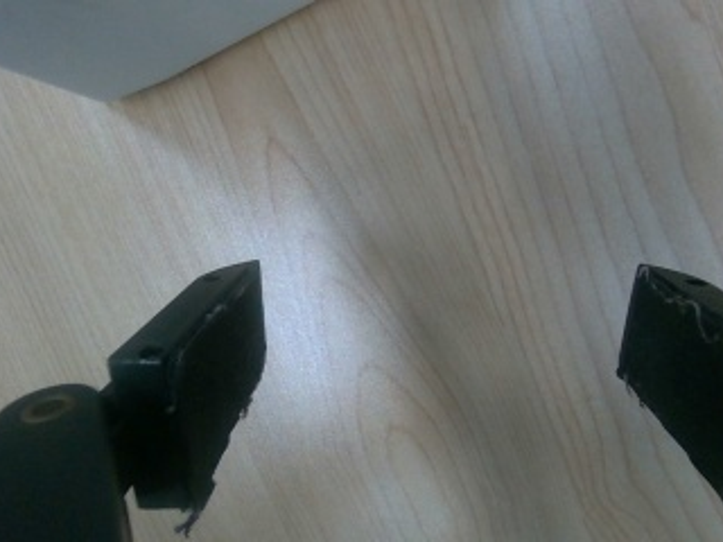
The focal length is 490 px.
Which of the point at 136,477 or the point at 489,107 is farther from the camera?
the point at 489,107

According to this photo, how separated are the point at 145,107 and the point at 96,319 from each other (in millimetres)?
70

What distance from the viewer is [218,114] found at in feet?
0.51

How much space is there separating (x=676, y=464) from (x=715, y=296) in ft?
0.33

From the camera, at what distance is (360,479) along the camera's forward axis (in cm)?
16.0

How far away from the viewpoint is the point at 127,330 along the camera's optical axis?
0.16m

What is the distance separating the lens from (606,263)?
0.474 feet

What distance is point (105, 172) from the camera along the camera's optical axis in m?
0.16

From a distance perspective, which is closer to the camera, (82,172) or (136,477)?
(136,477)

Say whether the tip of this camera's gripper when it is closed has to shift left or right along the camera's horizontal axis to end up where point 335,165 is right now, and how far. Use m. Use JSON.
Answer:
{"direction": "left", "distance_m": 0.024}

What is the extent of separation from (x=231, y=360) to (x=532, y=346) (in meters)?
0.10

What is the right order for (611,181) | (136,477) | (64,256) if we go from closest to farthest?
(136,477) → (611,181) → (64,256)

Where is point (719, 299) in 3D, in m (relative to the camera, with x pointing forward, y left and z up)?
(0.076, -0.058, -0.005)

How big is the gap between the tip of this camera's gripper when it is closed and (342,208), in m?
0.05

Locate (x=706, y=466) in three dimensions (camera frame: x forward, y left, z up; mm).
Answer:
(73, -54, -31)

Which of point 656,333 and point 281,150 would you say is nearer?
point 656,333

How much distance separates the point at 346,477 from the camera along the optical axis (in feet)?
0.53

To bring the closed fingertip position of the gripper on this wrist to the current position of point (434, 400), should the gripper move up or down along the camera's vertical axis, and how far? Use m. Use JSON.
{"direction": "down", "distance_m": 0.035}

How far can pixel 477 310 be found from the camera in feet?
0.49

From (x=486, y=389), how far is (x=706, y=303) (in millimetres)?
87

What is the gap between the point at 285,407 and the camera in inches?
6.32

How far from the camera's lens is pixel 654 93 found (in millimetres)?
138

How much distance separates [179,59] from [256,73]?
0.072 ft

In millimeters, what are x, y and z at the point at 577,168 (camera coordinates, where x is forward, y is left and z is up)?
(143, -65, 31)

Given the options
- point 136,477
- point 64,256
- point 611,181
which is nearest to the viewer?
point 136,477

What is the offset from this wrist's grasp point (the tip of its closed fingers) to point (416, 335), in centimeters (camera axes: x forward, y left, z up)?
(4.2, -0.1, -1.4)

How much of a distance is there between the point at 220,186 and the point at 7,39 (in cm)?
6.3
